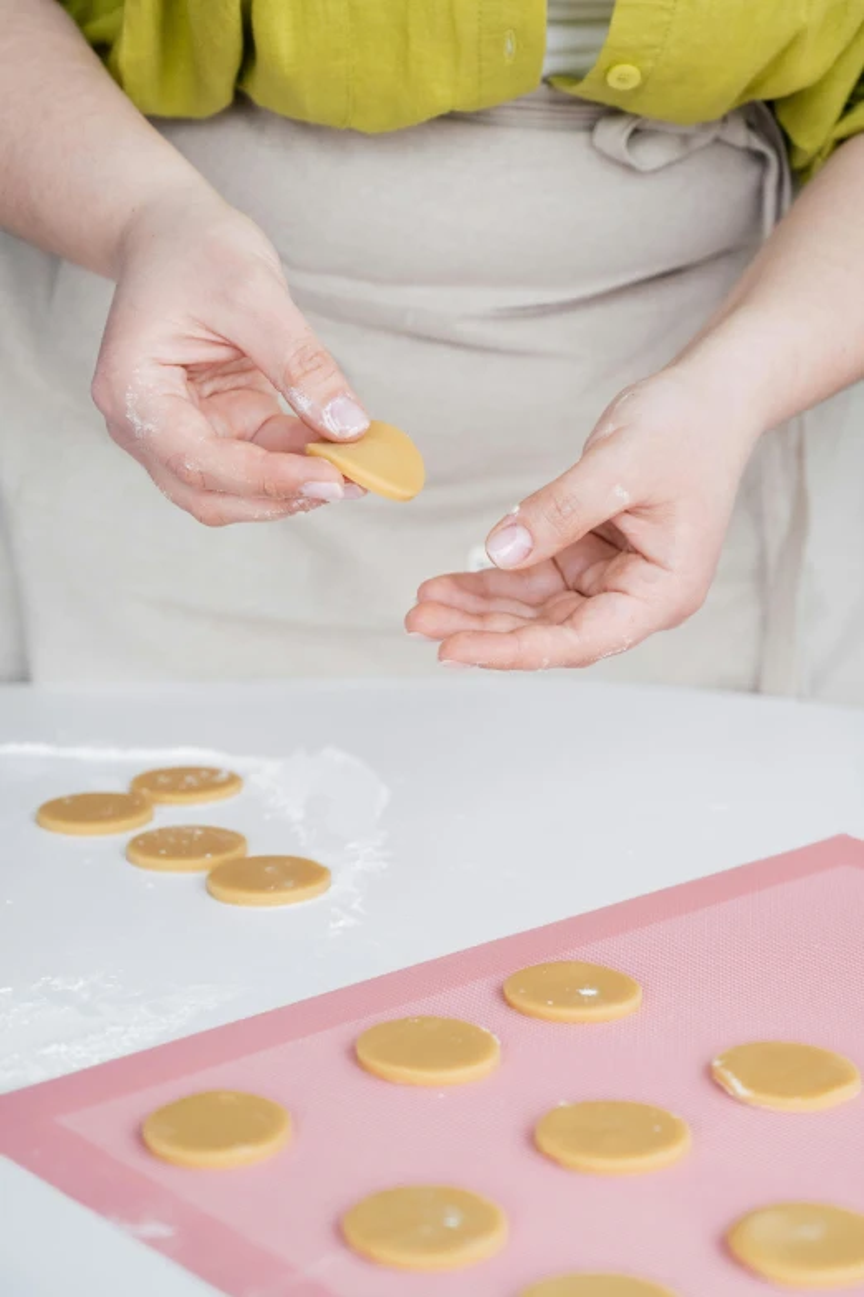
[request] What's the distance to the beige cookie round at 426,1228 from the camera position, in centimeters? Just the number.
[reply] 67.7
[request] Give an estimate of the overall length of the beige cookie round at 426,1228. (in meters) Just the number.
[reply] 0.045
